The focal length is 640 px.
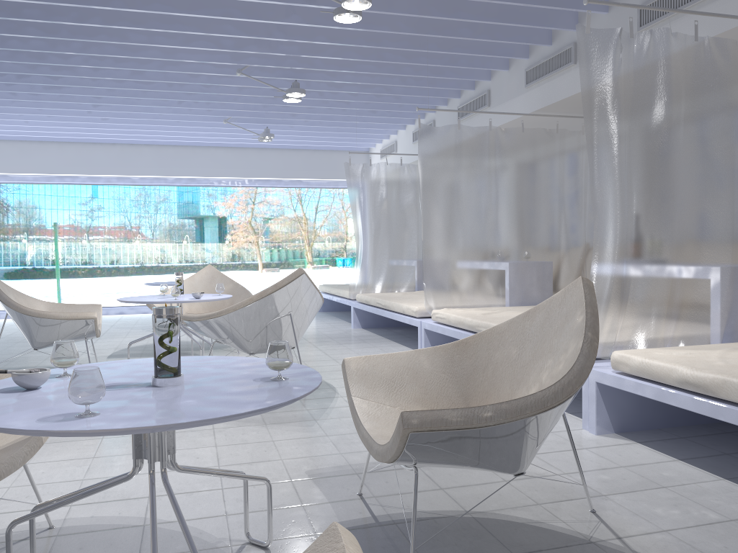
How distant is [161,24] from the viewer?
455 cm

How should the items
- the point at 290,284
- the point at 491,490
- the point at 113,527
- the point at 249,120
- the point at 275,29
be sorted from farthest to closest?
the point at 249,120 > the point at 275,29 > the point at 290,284 > the point at 491,490 > the point at 113,527

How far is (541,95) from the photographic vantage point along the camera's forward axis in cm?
518

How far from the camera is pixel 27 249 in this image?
410 inches

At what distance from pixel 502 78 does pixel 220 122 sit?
384 cm

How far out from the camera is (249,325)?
12.9 feet

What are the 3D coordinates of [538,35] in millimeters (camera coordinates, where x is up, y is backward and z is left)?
(1878, -4980, -1322)

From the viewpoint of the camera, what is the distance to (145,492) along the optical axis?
2.28 metres

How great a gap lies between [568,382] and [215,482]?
1405 mm

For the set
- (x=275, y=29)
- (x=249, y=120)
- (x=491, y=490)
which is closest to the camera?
(x=491, y=490)

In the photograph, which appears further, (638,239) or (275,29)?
(275,29)

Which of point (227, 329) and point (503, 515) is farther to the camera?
point (227, 329)

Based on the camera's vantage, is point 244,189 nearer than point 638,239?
No

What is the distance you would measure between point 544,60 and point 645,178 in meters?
2.43

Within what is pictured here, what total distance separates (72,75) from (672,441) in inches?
217

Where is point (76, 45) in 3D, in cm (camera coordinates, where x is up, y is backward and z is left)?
(182, -504, 231)

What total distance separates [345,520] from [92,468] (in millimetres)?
1157

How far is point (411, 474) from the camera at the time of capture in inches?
95.3

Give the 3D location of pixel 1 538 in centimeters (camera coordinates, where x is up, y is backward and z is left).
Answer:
(-79, -192, 110)

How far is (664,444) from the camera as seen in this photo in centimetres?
275

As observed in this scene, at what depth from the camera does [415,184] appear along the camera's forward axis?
24.0ft

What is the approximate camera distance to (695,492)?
220cm

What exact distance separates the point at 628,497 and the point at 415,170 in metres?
5.54
